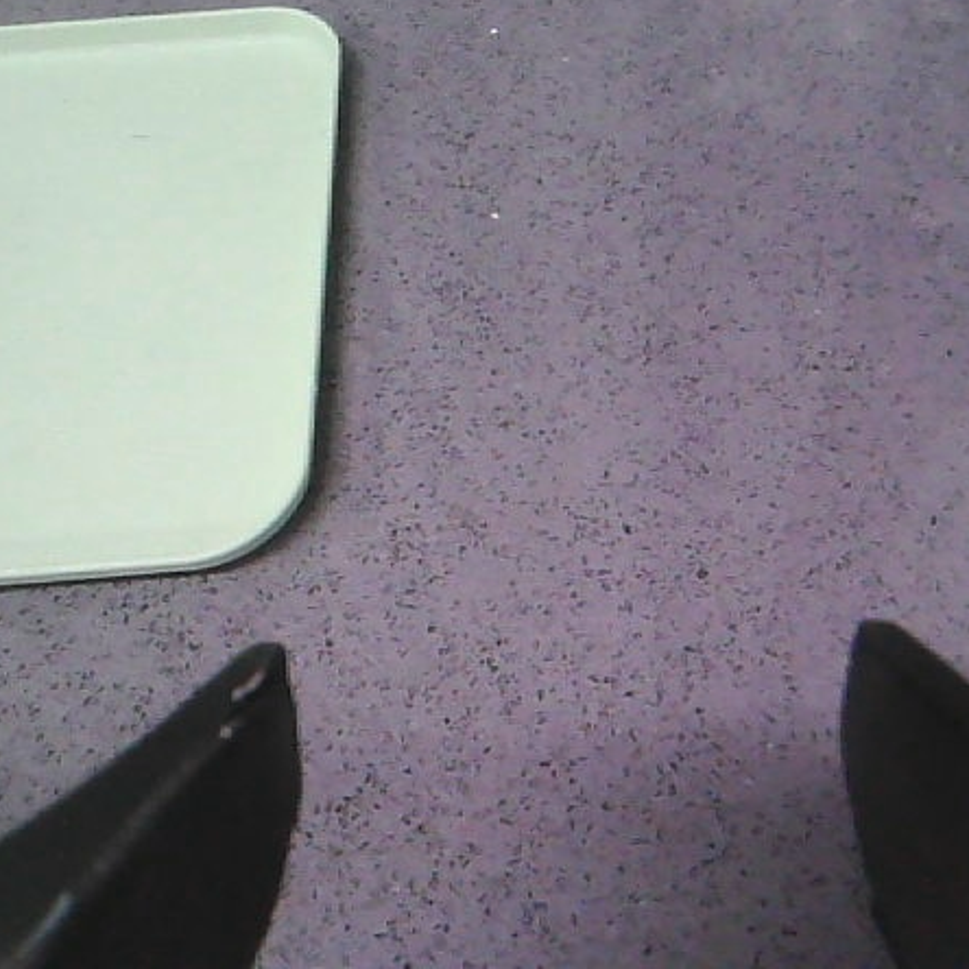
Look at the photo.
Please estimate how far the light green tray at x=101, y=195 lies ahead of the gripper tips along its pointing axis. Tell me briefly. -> Around 330 mm to go.
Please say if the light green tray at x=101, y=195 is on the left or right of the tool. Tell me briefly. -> Left, I think.
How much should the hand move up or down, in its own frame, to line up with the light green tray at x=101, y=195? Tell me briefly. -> A correction of 4 mm up.
